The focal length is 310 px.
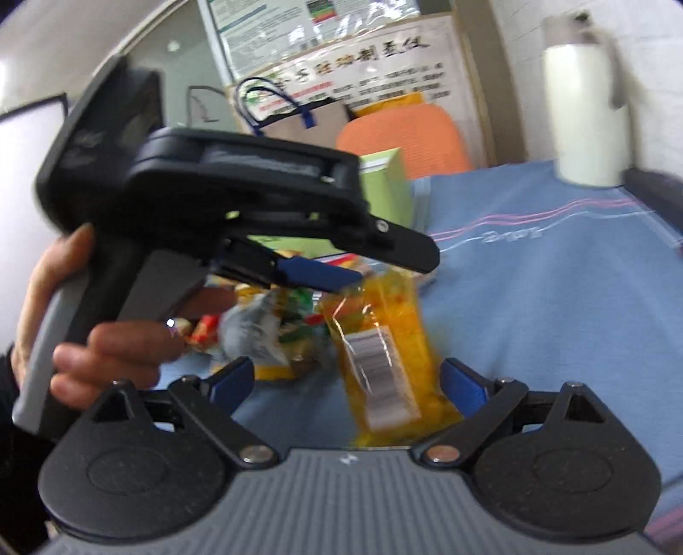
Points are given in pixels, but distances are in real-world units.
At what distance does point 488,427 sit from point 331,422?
0.439 ft

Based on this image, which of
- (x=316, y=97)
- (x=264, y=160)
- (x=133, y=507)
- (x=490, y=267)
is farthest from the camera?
(x=316, y=97)

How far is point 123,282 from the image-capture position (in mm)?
114

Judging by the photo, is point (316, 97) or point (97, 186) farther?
point (316, 97)

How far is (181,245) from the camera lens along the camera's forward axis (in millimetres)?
125

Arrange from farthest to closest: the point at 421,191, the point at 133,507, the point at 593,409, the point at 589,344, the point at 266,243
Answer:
the point at 421,191
the point at 266,243
the point at 589,344
the point at 593,409
the point at 133,507

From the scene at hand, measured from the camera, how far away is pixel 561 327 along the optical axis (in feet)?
0.589

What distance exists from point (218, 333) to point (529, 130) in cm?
112.5

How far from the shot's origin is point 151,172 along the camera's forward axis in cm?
8.1

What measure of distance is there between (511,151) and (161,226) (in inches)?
48.36

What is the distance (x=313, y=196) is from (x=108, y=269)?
0.097 metres

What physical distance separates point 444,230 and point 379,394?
269mm

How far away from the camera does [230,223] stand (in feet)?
0.394

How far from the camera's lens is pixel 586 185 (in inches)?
13.87

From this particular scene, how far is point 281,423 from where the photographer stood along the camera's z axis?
7.44 inches

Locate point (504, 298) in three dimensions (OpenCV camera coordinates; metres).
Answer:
(0.116, 0.010, 0.225)

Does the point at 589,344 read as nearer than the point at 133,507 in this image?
No

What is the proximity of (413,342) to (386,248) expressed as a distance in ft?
0.147

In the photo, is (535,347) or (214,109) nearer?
(535,347)

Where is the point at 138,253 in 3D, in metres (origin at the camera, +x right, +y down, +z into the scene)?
(-0.094, -0.014, 0.116)

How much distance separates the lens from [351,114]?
953 mm

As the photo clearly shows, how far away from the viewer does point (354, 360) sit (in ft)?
0.460

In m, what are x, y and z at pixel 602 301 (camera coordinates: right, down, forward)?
(0.183, 0.011, 0.181)
